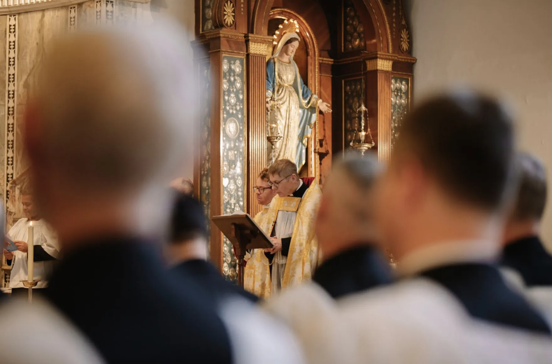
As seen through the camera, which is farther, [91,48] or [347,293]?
[347,293]

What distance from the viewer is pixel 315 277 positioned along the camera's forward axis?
2279 millimetres

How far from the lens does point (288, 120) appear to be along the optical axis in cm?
1100

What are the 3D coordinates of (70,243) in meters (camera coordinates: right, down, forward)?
(-0.30, 0.09, 1.07)

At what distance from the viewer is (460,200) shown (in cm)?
144

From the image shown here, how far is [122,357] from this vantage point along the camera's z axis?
100cm

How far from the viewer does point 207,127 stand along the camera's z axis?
32.2 feet

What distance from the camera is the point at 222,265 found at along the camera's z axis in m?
9.51

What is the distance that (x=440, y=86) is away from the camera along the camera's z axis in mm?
1559

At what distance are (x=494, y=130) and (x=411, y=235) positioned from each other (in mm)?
262

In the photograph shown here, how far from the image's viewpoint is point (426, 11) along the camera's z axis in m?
11.9

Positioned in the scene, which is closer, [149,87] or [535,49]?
[149,87]

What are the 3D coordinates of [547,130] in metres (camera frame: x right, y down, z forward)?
(3.90, -0.74, 10.55)

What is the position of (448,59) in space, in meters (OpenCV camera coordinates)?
(2.74, -1.94, 11.66)

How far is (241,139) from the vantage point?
32.3ft

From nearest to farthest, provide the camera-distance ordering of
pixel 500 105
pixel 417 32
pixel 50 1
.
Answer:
pixel 500 105 → pixel 50 1 → pixel 417 32

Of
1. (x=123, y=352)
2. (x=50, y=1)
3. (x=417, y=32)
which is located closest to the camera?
(x=123, y=352)

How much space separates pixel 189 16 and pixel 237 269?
3.49 meters

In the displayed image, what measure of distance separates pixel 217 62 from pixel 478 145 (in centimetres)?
850

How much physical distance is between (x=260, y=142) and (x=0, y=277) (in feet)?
12.3

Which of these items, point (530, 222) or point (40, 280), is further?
point (40, 280)

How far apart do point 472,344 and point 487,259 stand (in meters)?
0.19

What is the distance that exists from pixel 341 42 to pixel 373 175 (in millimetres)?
10195
